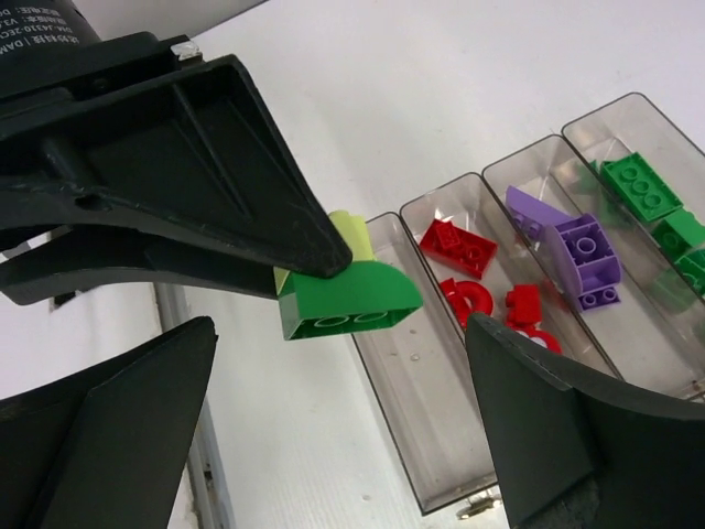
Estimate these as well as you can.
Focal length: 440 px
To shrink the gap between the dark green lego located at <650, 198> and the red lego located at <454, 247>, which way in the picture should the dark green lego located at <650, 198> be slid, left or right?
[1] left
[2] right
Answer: [1]
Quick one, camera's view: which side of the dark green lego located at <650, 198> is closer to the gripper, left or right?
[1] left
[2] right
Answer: [1]
